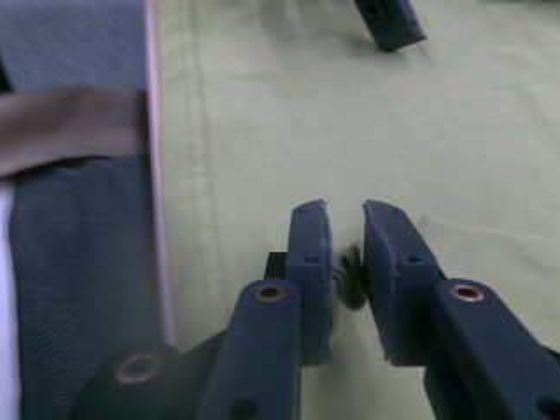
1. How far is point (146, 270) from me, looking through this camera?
8.9 in
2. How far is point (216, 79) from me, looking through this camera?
7.5 in
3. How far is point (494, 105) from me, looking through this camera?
7.2 in
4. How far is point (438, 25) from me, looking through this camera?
8.3 in
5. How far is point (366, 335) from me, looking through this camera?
4.8 in
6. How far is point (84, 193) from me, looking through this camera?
9.9 in
